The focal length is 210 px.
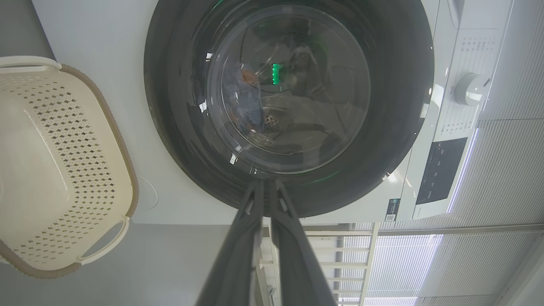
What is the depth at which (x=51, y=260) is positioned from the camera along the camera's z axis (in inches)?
12.03

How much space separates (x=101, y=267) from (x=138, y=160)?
0.312 m

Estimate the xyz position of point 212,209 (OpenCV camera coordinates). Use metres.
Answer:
(-0.142, 0.112, 0.493)

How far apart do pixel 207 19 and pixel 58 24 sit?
318 mm

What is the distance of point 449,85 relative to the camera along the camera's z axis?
1.225 feet

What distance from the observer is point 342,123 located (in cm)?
41.8

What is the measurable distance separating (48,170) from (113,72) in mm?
234

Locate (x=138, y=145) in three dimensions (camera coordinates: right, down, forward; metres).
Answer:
(-0.294, -0.039, 0.451)

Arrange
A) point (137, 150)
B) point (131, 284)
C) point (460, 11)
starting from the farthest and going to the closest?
point (131, 284), point (137, 150), point (460, 11)

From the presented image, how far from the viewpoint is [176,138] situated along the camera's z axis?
0.399 meters

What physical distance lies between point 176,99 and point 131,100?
0.119 metres

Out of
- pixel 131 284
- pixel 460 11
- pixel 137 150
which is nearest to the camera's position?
pixel 460 11

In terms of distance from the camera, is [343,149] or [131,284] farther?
[131,284]

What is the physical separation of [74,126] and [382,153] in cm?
58.9

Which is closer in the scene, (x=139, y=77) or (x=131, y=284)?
(x=139, y=77)

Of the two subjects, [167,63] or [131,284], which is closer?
[167,63]

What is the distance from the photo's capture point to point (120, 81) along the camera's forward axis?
0.406 meters

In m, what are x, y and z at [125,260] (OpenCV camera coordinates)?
(-0.436, 0.291, 0.596)

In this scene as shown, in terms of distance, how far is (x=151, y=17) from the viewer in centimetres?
36.3

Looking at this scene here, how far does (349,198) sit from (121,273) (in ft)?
2.167

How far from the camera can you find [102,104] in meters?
0.373

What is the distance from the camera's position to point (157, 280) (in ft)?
2.434

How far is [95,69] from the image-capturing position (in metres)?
0.401
